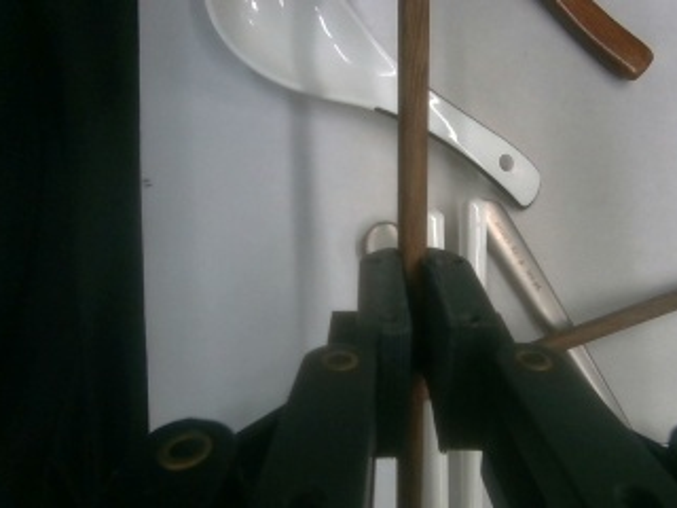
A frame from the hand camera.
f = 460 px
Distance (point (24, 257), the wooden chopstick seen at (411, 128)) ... 0.155 meters
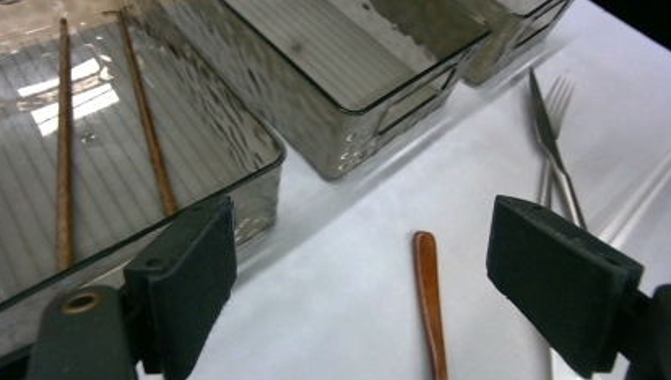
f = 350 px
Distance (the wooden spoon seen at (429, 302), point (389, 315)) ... 0.027 meters
